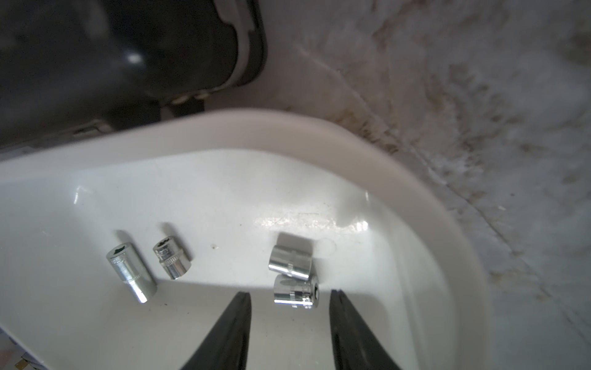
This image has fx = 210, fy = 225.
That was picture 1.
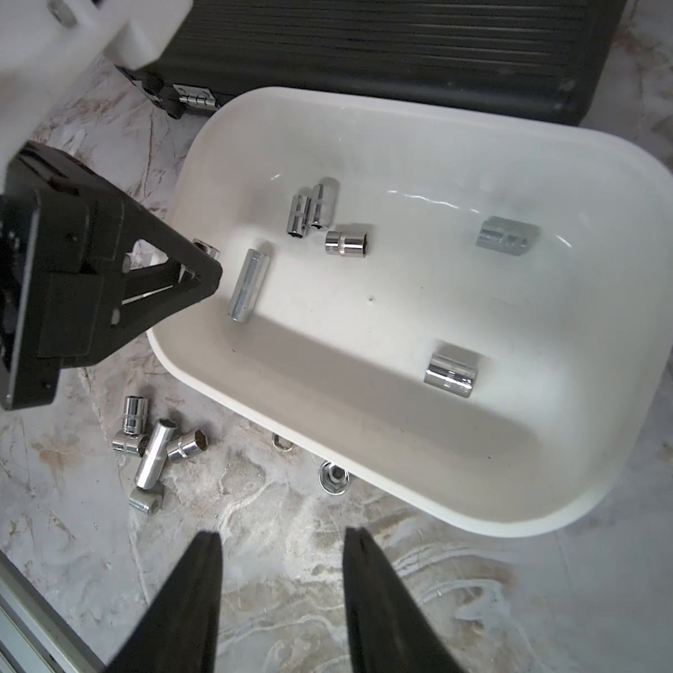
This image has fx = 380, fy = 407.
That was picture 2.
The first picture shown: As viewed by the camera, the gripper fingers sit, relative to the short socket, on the right.
